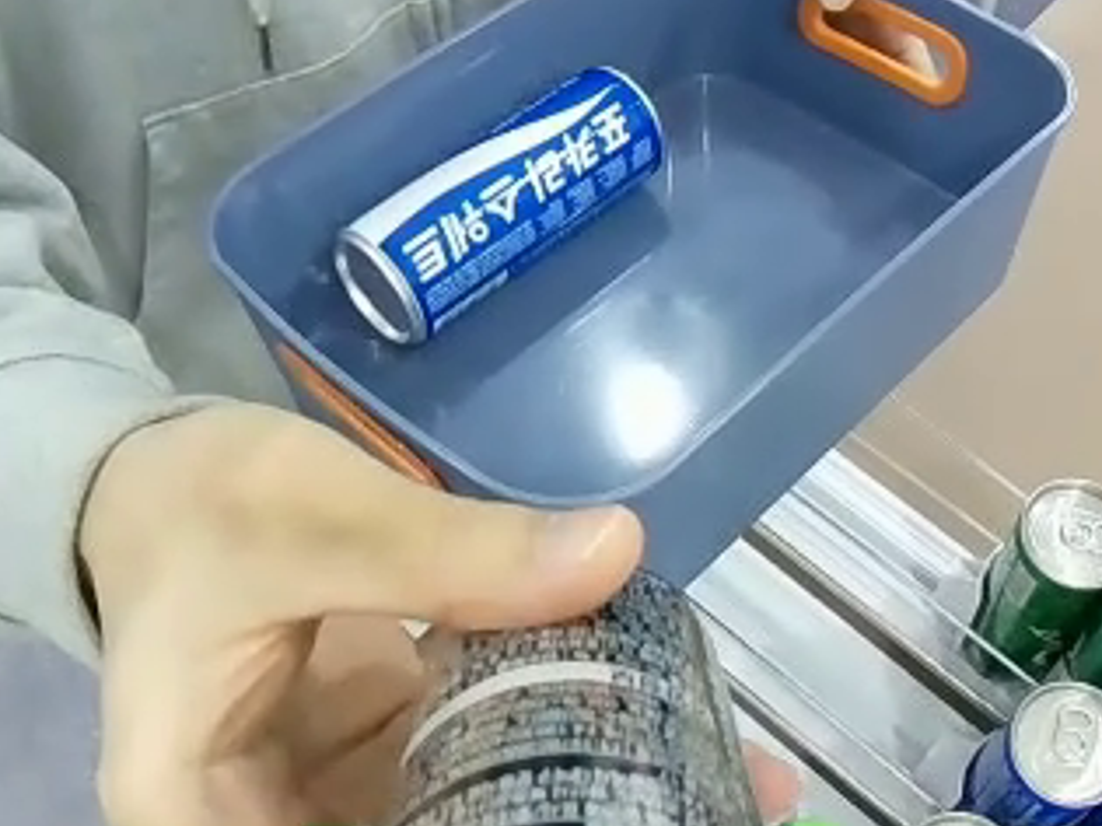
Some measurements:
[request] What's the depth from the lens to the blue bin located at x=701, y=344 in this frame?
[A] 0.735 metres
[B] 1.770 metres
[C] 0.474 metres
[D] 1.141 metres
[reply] C
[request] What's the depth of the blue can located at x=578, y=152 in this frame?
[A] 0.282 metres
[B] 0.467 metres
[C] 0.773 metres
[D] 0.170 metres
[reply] B
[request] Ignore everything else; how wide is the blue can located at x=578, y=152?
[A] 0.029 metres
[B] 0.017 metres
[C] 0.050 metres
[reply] C
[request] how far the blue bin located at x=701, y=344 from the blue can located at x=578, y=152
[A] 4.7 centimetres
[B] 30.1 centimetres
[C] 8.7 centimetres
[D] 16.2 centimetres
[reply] C
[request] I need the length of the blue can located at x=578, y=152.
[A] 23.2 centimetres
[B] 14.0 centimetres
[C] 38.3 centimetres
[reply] B
